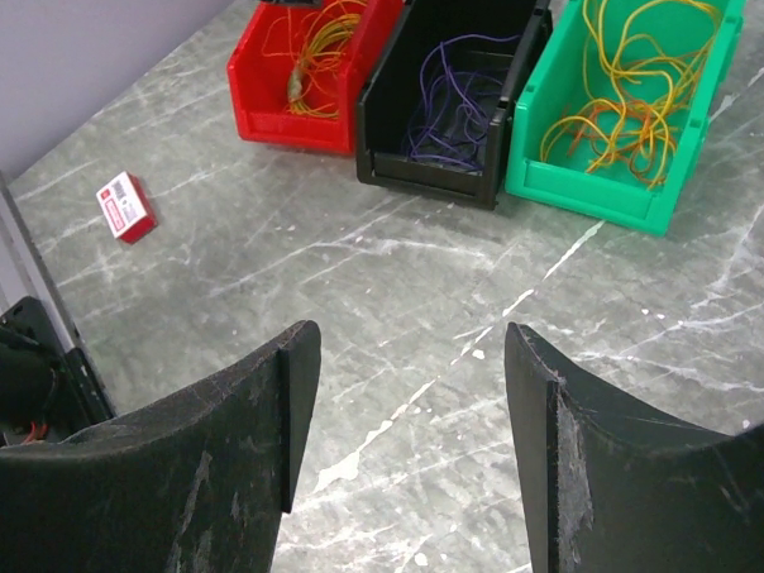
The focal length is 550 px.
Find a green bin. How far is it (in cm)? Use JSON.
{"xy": [595, 200], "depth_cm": 39.0}
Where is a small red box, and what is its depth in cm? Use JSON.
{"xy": [124, 206], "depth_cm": 52.8}
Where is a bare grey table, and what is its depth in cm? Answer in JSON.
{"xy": [671, 320], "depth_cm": 38.1}
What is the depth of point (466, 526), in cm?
36.0
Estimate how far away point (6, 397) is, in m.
0.418
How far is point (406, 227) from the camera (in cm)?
46.3
